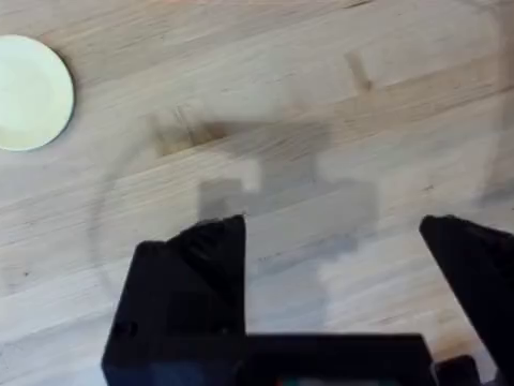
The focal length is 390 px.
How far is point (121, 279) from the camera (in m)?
0.423
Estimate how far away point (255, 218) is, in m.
0.423
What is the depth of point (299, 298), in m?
0.432
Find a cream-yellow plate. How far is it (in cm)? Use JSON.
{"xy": [15, 91], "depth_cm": 40.0}
